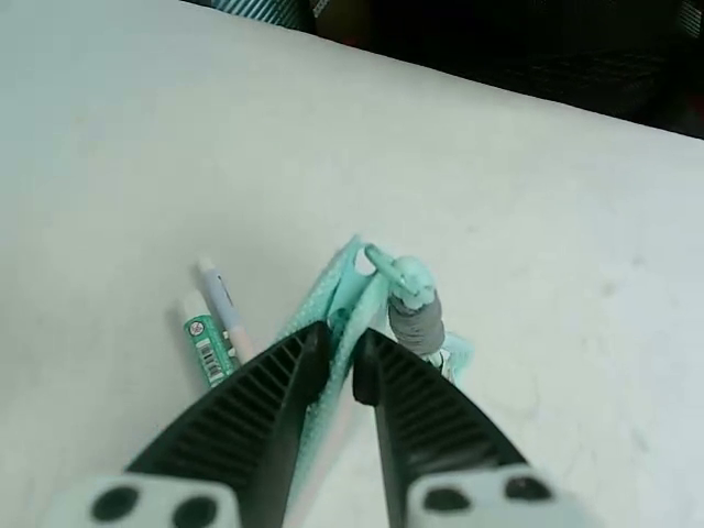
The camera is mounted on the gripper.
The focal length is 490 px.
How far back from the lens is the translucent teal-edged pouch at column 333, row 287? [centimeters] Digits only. 15.3
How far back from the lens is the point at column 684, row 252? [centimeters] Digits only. 35.0
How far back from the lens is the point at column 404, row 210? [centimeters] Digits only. 36.7
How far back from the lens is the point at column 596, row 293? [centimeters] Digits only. 33.9
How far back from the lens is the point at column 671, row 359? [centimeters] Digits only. 32.1
